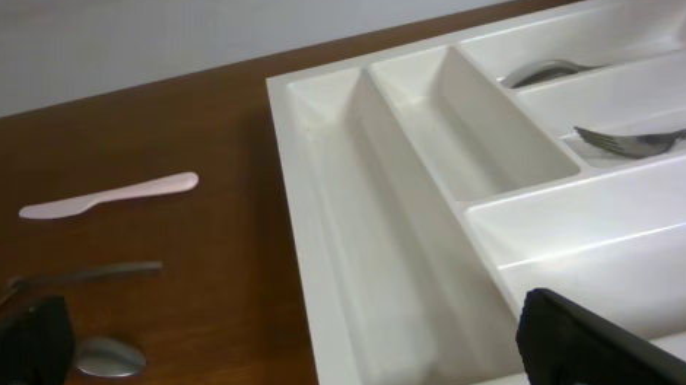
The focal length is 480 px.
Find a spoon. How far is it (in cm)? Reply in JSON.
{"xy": [108, 359], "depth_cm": 28.0}
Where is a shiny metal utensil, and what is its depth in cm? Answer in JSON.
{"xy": [653, 140], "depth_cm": 34.1}
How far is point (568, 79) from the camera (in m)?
0.352
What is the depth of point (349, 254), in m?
0.322
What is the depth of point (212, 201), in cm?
39.2
